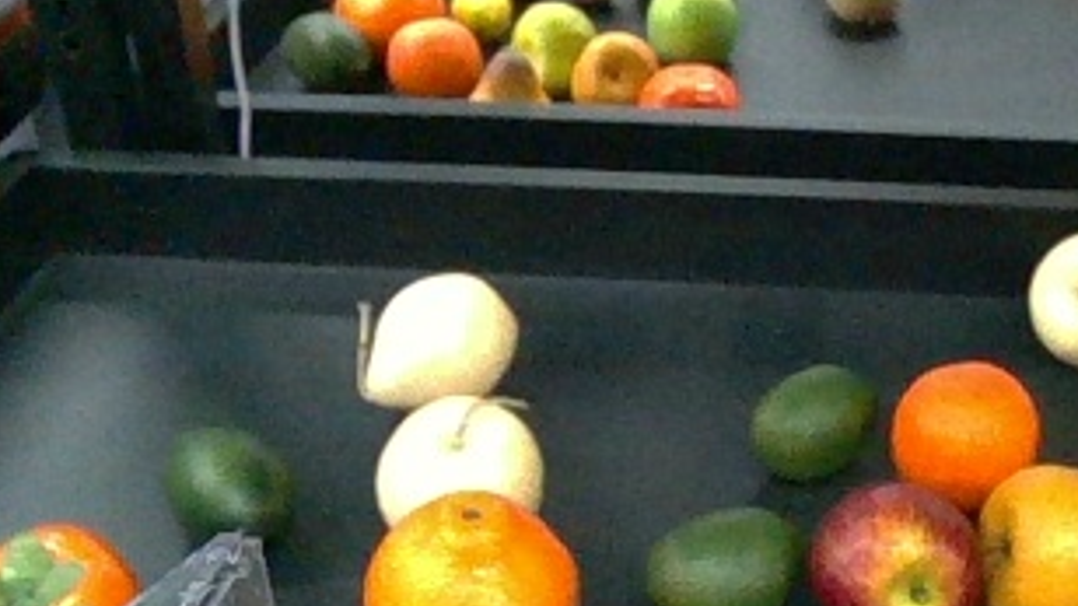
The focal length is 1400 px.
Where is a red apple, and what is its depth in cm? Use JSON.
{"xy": [894, 569], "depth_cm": 66.5}
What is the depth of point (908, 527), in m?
0.675
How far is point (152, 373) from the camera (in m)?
0.883
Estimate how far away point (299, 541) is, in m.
0.753
